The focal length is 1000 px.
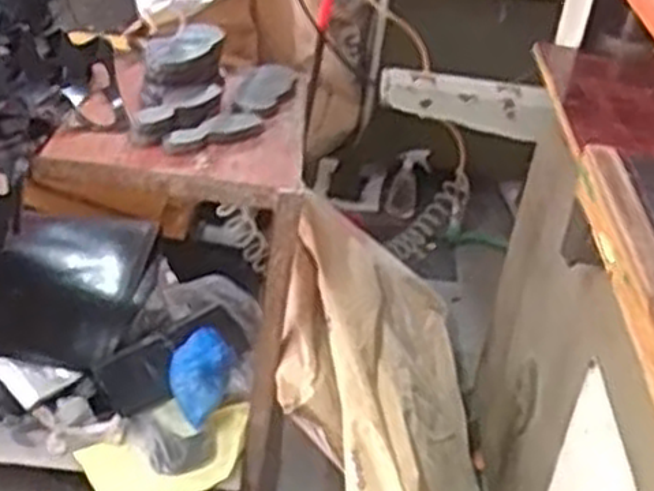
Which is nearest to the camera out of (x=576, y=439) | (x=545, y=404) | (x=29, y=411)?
(x=576, y=439)

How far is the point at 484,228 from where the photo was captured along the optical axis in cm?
293.9

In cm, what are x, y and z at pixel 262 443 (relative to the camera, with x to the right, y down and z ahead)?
(-11.9, 36.9, 184.9)

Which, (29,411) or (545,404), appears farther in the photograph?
(29,411)

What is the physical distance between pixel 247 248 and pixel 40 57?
78.3 centimetres

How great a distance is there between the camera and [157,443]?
1767mm

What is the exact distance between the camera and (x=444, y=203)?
282.7cm

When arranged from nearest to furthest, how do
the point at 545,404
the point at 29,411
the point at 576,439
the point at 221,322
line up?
1. the point at 576,439
2. the point at 545,404
3. the point at 29,411
4. the point at 221,322

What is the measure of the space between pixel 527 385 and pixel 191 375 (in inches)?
23.67

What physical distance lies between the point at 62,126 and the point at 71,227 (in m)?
0.498

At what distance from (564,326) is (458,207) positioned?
1361 mm

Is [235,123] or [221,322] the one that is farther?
[221,322]

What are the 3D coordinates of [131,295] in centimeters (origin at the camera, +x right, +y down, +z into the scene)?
(-38.9, 9.9, 197.4)

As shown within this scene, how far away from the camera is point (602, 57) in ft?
5.327

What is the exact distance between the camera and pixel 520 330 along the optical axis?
1741mm

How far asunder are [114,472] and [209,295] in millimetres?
470

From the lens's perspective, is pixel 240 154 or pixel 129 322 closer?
pixel 240 154

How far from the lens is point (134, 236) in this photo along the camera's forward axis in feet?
6.795

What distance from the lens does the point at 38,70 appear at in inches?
70.05

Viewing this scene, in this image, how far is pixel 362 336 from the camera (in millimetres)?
1714

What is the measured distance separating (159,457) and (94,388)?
0.684 feet

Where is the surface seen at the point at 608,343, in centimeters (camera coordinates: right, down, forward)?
(38.7, 13.4, 138.7)

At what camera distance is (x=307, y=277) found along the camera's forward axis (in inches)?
69.13
